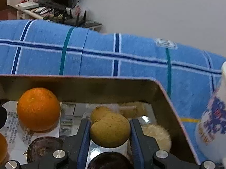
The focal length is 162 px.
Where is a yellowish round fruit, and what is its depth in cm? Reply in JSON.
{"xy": [110, 129], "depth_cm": 10.4}
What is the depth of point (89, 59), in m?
0.221
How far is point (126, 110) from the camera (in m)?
0.200
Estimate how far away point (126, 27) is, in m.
1.309
